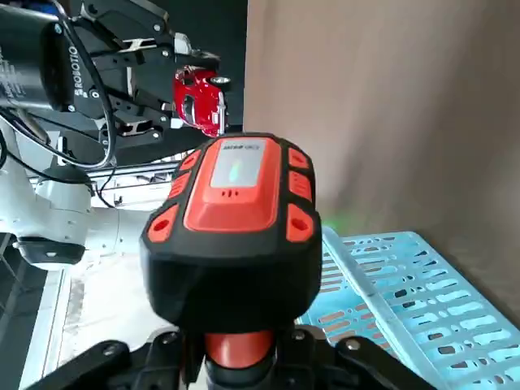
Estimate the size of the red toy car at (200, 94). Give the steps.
True size ≈ 4.3 cm
Edge pixels: (198, 128), (203, 68)
Size in pixels = √((203 - 198)² + (128 - 68)²) = 60 px
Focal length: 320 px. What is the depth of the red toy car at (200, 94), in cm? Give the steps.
Distance from the camera = focal length × true size / size in pixels = 320 × 4.3 / 60 = 22.9 cm
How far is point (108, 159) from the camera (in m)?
0.278
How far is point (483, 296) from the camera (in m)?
0.418
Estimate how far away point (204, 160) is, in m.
0.150
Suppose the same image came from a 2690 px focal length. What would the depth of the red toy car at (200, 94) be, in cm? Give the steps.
Distance from the camera = focal length × true size / size in pixels = 2690 × 4.3 / 60 = 192.8 cm
